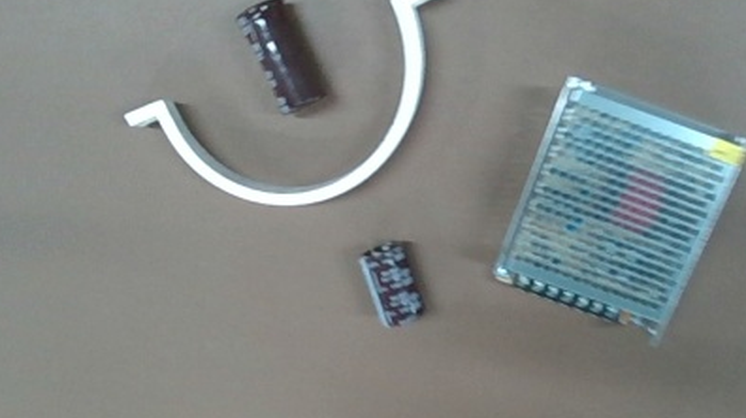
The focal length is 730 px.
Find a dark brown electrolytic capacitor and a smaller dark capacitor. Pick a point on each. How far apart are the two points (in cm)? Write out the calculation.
Dark brown electrolytic capacitor: pixel (281, 55), depth ≈ 41.3 cm
Smaller dark capacitor: pixel (398, 285), depth ≈ 44.3 cm
Offset across the image ≈ 14.7 cm
Depth offset = 44.3 - 41.3 = 3.0 cm
Straight-line distance = √(offset across the image² + depth offset²) = √(14.7² + 3.0²) = 15.0 cm
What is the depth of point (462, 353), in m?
0.48
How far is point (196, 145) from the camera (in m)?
0.45
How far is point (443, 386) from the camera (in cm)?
48.5
